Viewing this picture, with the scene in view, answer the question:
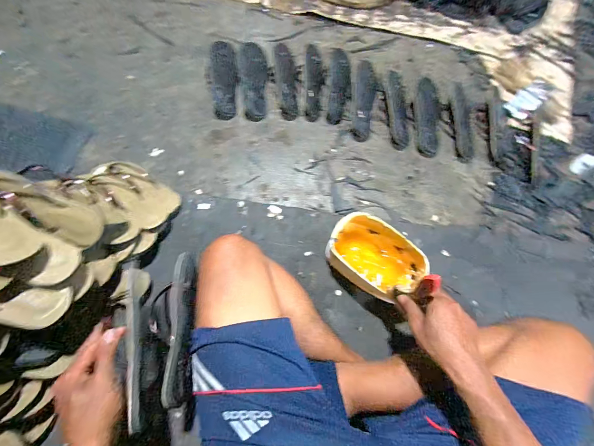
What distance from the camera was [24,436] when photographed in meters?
0.467

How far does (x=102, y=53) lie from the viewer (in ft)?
2.825

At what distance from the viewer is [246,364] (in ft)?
1.515

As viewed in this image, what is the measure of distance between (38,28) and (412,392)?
1423mm

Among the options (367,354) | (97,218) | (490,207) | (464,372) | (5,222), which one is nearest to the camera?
(464,372)

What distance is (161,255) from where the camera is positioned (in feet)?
2.098

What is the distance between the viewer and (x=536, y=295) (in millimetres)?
649

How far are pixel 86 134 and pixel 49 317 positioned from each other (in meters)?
0.521

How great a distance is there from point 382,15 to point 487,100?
17.18 inches

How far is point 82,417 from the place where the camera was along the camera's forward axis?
326 mm

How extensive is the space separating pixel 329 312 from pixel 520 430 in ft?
1.168

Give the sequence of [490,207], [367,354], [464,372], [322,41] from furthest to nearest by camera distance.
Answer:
[322,41] → [490,207] → [367,354] → [464,372]

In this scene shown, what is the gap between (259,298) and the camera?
1.647ft

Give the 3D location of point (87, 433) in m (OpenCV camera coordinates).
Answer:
(-0.235, 0.237, 0.321)

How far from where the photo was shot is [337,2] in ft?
3.074

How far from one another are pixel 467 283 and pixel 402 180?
0.288m

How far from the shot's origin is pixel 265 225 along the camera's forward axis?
673mm

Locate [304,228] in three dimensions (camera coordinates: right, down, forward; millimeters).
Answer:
(17, 14, 675)

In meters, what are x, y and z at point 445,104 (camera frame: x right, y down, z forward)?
(0.416, -0.331, 0.798)

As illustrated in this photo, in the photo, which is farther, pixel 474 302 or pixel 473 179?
pixel 473 179

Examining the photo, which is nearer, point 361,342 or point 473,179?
point 361,342

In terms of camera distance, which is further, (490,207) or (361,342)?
(490,207)

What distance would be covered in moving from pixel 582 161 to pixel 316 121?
0.704 metres
